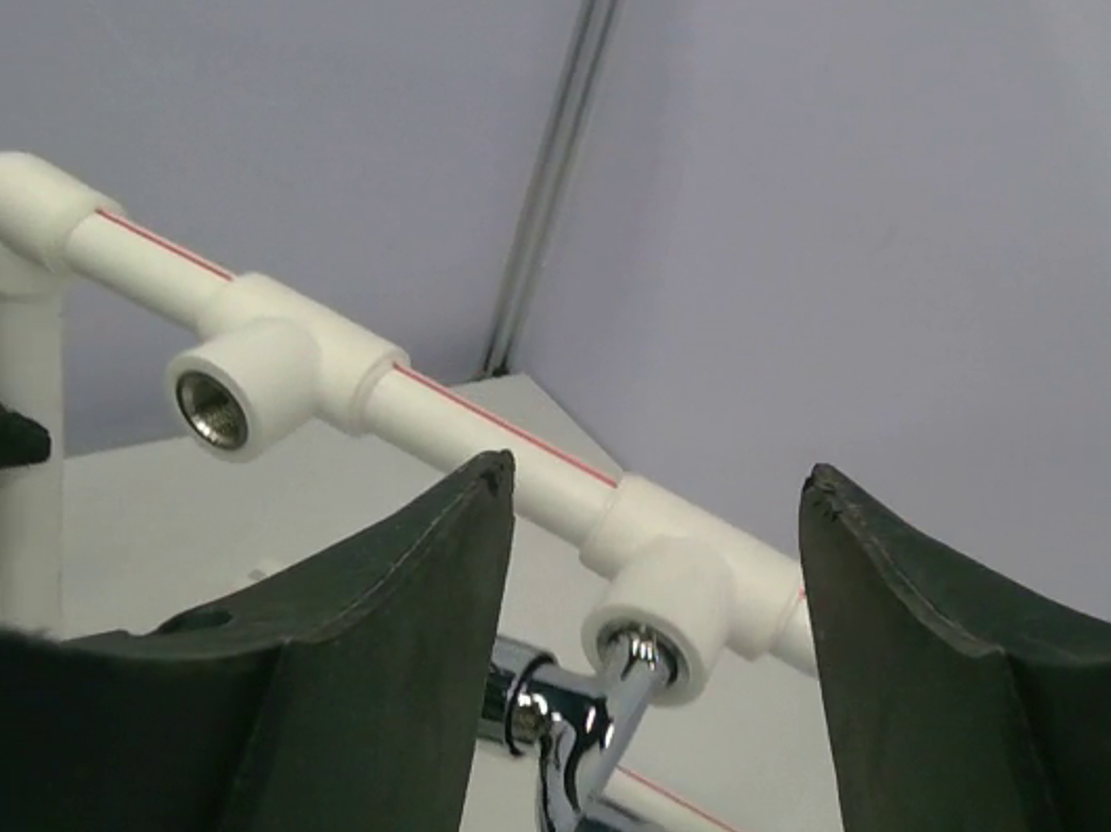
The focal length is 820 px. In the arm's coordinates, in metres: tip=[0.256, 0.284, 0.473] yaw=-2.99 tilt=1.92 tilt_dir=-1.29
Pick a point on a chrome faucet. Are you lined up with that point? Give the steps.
Chrome faucet: at (569, 715)
Where the gripper would land if lowered straight down: (529, 775)
Offset right in the picture ≈ 0.007 m
Offset up in the picture ≈ 0.014 m
Picture right, in the arm's axes = (cos(yaw), sin(yaw)) = (cos(-2.99), sin(-2.99)) = (-0.989, -0.151)
Picture up, in the arm's axes = (-sin(yaw), cos(yaw)) = (0.151, -0.989)
Move = offset right × picture right + offset up × picture up = 0.007 × (-0.989, -0.151) + 0.014 × (0.151, -0.989) = (-0.005, -0.015) m
Target = tip + move = (0.256, 0.284) + (-0.005, -0.015) = (0.251, 0.269) m
Length of the move = √((-0.005)² + (-0.015)²) = 0.016 m
Lined up (within 0.02 m)? 0.016 < 0.02, so yes
